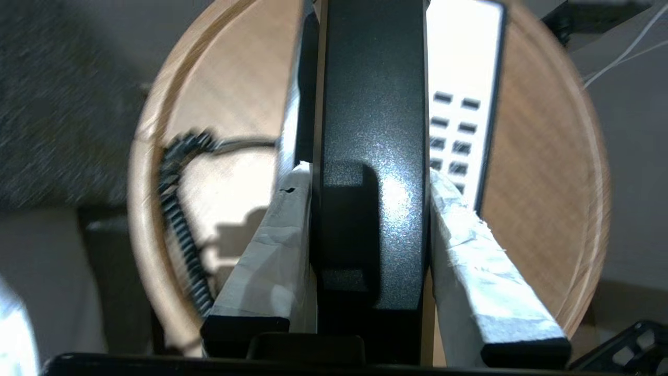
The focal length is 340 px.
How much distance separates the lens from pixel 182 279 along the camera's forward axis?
235 mm

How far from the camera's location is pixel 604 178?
1.019 feet

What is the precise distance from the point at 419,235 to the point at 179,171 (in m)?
0.200

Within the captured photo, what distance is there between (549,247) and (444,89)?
187mm

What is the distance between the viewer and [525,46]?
1.060 ft

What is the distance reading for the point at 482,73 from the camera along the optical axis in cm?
24.4

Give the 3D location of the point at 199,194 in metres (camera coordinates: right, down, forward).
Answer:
(-0.100, 0.002, 0.249)

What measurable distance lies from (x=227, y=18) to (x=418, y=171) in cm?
23.6

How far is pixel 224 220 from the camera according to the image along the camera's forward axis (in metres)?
0.251

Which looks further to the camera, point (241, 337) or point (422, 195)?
point (422, 195)

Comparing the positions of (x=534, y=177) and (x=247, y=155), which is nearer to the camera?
(x=247, y=155)

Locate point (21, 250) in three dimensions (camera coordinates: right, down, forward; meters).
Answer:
(-0.306, 0.058, 0.326)

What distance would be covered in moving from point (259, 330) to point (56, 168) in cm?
40.2

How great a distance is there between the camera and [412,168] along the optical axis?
0.352 feet

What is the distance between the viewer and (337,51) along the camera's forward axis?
0.113 m

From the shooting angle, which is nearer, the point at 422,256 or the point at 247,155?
the point at 422,256

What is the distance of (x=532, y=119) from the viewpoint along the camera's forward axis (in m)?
0.321
